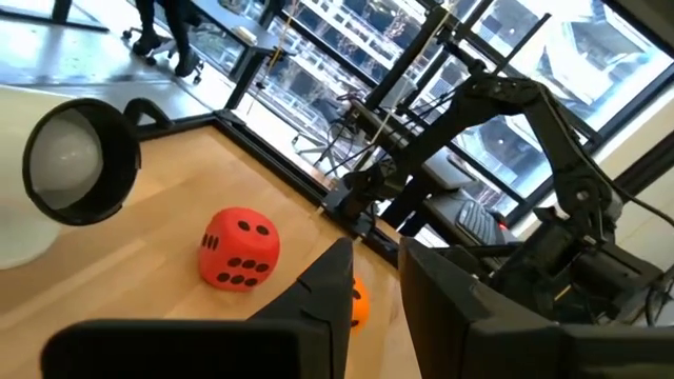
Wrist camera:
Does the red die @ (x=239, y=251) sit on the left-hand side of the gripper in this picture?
Yep
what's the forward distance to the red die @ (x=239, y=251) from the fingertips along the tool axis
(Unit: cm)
~29.3cm
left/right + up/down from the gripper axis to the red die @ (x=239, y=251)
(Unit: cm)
Left: 14.2cm and down: 16.5cm
